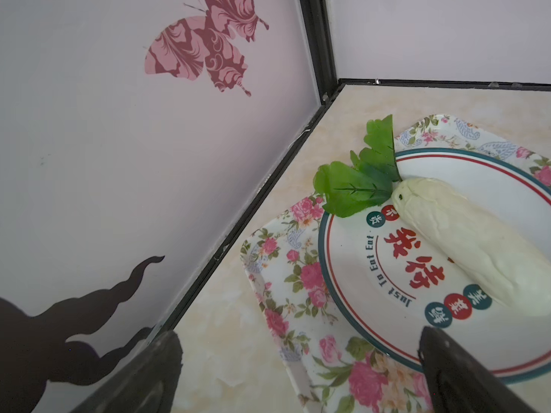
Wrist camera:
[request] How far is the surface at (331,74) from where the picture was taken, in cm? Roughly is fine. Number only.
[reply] 45
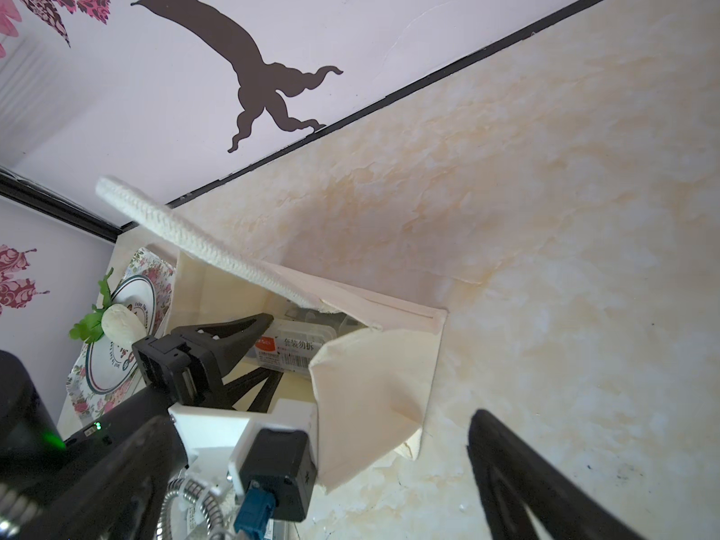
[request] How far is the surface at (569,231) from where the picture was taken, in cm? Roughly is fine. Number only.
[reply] 29
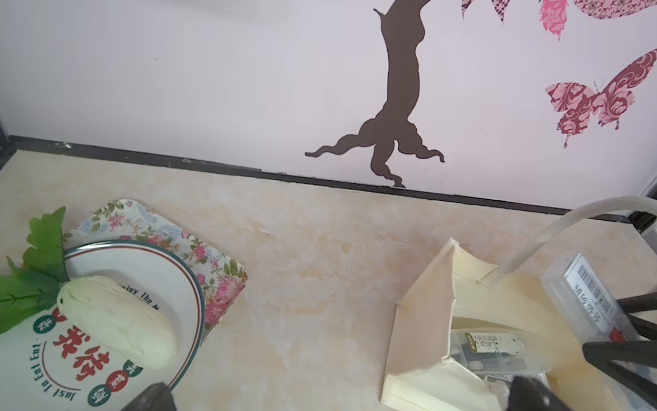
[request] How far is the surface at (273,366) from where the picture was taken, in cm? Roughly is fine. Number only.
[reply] 39
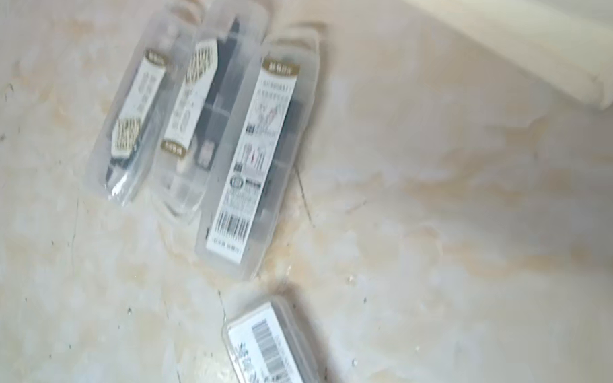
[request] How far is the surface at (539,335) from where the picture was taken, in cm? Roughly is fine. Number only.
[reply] 22
